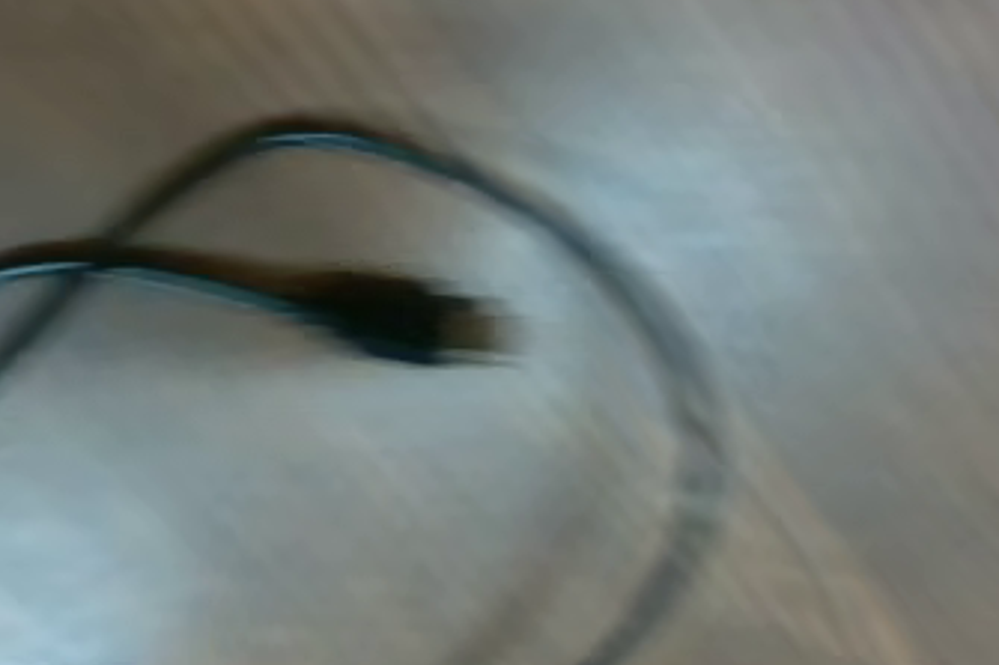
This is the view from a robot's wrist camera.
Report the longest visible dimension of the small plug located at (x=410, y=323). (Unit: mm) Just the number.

47

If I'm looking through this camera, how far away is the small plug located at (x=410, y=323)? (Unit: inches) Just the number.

8.5

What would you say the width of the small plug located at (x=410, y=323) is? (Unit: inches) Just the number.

0.7

